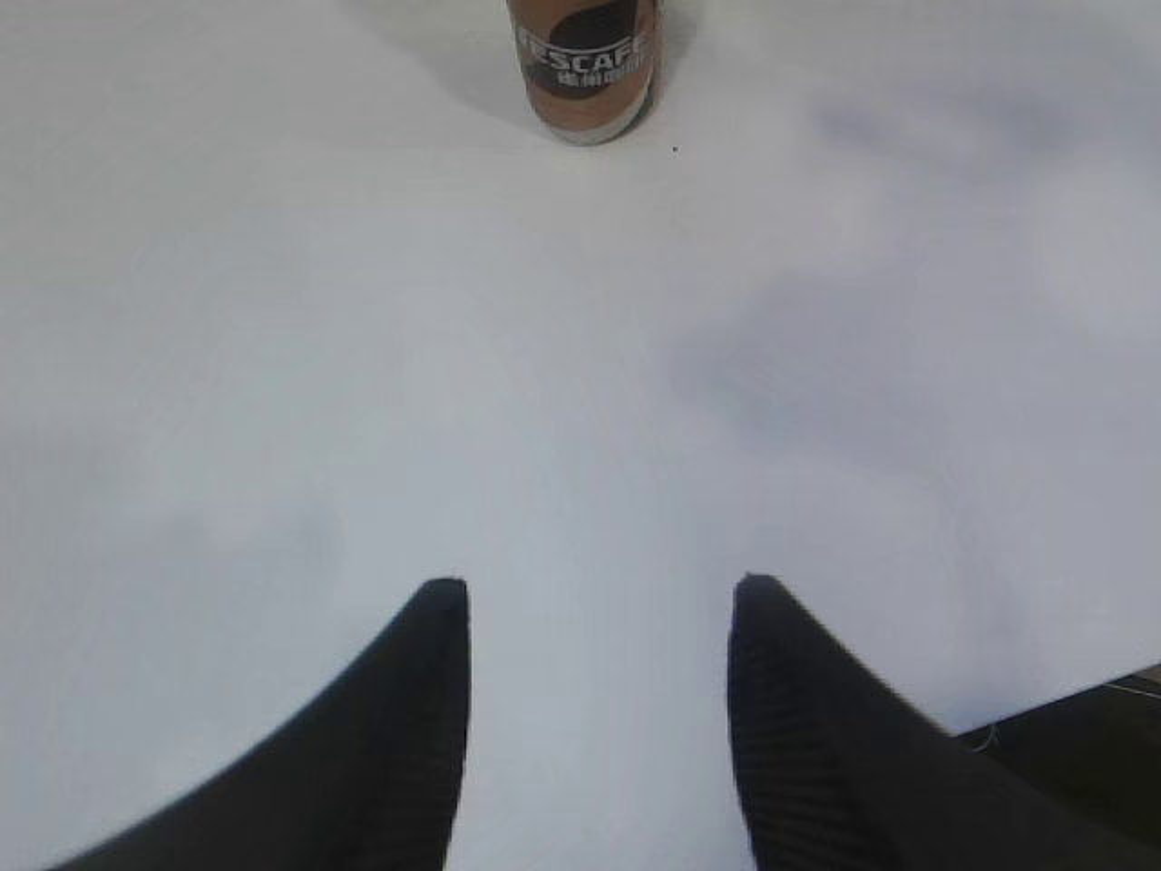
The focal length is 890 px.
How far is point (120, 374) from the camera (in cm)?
37.3
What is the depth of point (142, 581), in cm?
35.2
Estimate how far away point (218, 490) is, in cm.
35.9
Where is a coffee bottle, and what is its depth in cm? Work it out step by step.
Position in the image: (585, 62)
Endpoints: (521, 73), (659, 73)
Apparent size = 659 - 521 = 138 px
Actual size ~ 5.5 cm
Depth = focal length * actual size / apparent size = 890 * 5.5 / 138 = 35.5 cm
